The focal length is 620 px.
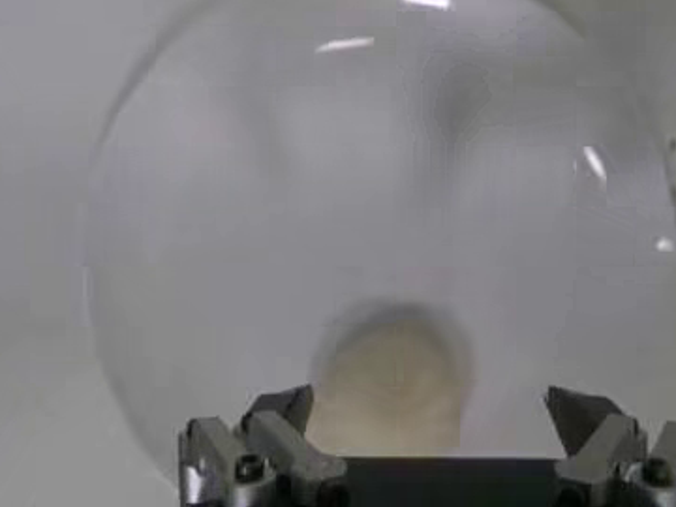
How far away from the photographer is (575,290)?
1.126ft

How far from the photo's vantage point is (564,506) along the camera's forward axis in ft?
0.475

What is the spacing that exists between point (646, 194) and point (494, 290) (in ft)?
0.339

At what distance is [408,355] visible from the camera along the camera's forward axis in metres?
0.343

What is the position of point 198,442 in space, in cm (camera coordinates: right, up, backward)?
(-3.8, -5.2, -17.4)

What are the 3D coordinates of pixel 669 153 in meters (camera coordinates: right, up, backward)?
(0.198, 0.060, -0.347)

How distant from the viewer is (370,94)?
0.334 meters

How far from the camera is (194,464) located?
172 millimetres

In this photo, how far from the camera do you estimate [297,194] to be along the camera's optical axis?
33.8 cm

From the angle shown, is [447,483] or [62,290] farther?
[62,290]

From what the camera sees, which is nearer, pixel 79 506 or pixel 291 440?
pixel 291 440

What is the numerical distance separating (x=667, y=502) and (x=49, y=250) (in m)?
0.312

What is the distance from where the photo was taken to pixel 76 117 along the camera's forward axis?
34.0cm

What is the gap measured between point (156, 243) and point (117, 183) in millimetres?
36

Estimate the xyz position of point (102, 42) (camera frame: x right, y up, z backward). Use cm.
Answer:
(-12.3, 11.2, -33.9)

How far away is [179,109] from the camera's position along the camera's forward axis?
12.74 inches

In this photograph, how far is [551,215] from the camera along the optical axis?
13.45 inches

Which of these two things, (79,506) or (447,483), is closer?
(447,483)

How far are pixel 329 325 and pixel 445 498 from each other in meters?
0.196

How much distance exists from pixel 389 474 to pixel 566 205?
23.0 cm

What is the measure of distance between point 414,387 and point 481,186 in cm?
11.9
